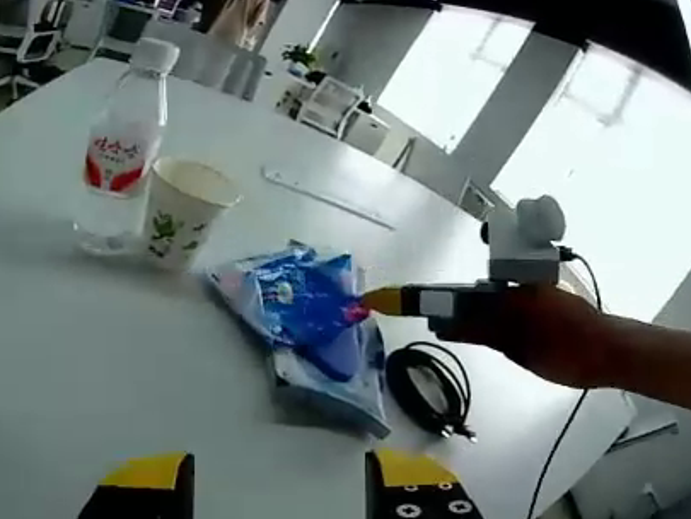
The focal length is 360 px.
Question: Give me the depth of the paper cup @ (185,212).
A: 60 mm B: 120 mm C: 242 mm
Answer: C: 242 mm

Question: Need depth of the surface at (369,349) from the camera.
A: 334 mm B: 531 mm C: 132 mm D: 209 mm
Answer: A: 334 mm

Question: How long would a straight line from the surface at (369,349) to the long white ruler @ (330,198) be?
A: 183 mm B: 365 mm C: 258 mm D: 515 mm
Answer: B: 365 mm

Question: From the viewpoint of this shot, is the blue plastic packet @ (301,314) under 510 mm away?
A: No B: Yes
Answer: B: Yes

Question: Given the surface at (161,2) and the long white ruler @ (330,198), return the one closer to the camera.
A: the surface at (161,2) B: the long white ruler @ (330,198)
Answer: B: the long white ruler @ (330,198)

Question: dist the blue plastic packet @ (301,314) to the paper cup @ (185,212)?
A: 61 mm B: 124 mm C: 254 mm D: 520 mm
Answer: B: 124 mm

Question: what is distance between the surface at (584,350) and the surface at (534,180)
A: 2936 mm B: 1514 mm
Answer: A: 2936 mm

